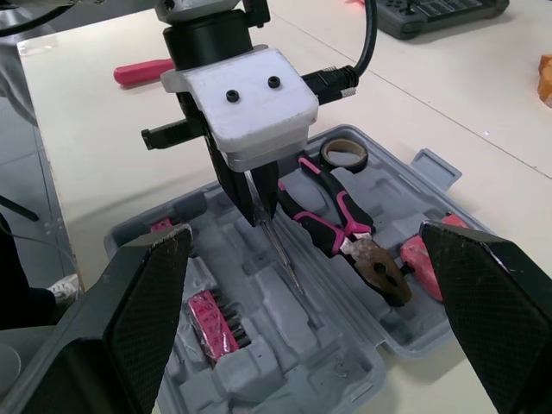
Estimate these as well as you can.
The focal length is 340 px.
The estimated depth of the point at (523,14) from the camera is 50.7 centimetres.
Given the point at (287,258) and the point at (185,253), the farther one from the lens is the point at (287,258).
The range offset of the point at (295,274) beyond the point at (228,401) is 4.5 centimetres.
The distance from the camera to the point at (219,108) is 14.3 centimetres.
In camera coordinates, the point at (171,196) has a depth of 31.4 centimetres.
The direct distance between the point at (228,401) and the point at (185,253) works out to 13.7 centimetres.
